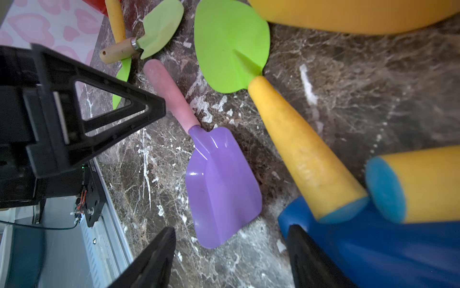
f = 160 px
Compute the distance from the fingertips to the purple shovel @ (221, 182).
~0.042m.

